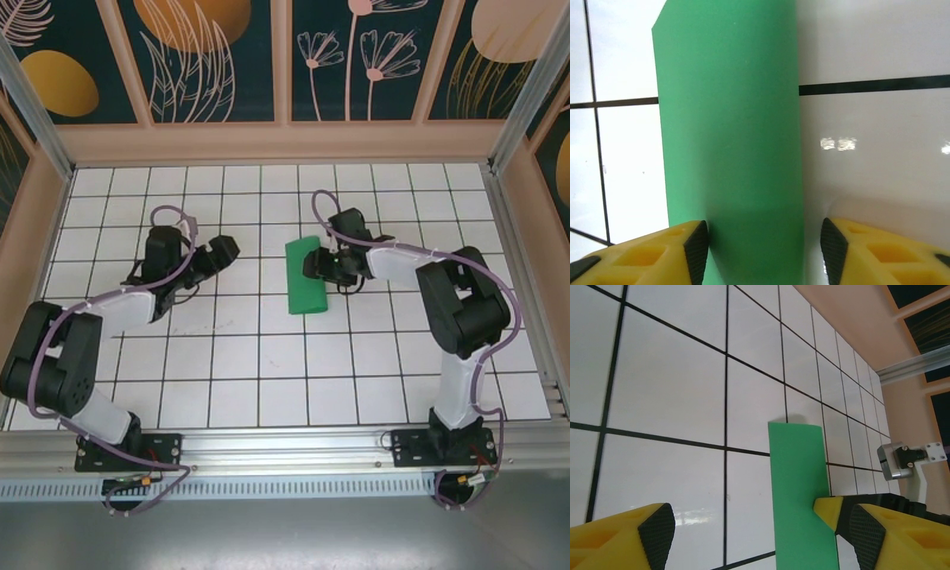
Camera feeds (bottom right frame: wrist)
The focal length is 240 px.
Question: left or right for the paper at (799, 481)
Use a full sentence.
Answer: In the photo, the paper at (799, 481) is found to the right of the gripper.

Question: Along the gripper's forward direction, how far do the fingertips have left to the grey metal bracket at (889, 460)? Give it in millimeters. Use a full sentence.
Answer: To be level with the grey metal bracket at (889, 460), the gripper must still advance 154 mm.

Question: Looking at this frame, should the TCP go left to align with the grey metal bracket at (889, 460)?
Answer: no

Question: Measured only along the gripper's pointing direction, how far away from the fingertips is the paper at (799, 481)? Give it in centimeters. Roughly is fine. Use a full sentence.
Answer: Along the tool axis, the paper at (799, 481) sits beyond the tool tip by 16 cm.

